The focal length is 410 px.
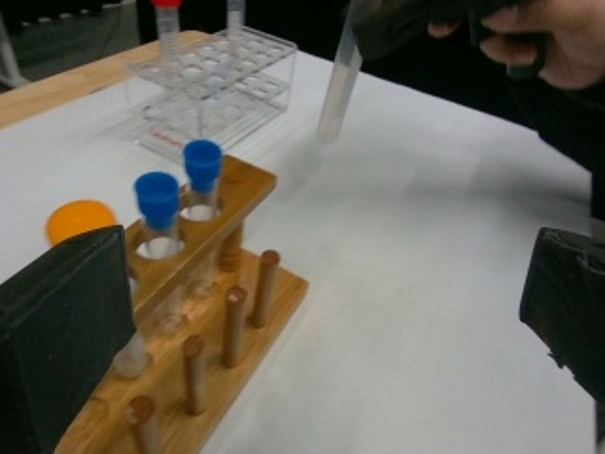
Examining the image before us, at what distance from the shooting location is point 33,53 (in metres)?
1.81

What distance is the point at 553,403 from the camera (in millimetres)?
247

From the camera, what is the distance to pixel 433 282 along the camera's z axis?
305 millimetres

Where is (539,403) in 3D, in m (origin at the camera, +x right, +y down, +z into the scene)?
(0.140, 0.104, 0.246)

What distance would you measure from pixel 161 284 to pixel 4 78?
1.88 meters

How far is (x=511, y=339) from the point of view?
277 millimetres

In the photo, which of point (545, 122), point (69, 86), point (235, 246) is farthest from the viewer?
point (69, 86)

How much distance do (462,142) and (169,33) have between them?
327mm

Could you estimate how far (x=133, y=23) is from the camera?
2.24 metres

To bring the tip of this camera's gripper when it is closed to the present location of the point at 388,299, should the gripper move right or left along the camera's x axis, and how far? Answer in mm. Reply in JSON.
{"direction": "right", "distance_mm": 54}

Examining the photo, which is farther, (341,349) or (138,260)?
(341,349)

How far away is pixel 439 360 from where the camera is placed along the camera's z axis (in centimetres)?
25.7

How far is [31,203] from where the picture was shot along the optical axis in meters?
0.30

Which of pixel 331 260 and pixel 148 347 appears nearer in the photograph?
pixel 148 347

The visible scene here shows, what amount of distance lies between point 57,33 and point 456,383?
8.058 feet

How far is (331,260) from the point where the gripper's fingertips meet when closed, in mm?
193

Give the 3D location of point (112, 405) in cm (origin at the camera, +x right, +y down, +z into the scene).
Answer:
(-9.1, 8.5, 19.1)

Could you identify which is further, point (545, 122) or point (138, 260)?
point (545, 122)

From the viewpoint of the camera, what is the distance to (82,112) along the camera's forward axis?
0.40 m

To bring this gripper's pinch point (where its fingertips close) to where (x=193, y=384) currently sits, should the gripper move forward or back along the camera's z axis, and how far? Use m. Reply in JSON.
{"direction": "forward", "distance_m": 0.060}

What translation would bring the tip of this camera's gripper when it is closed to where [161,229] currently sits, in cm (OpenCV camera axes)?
(-6.1, -0.7, 4.6)

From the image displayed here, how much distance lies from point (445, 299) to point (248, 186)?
16.7cm

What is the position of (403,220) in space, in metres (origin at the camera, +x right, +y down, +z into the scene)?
(0.086, -0.006, 0.353)

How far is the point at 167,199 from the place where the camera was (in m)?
0.15

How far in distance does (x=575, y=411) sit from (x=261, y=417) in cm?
18.5

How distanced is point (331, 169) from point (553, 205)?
0.22 meters

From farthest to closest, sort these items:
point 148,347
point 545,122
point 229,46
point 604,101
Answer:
point 229,46 > point 545,122 > point 604,101 > point 148,347
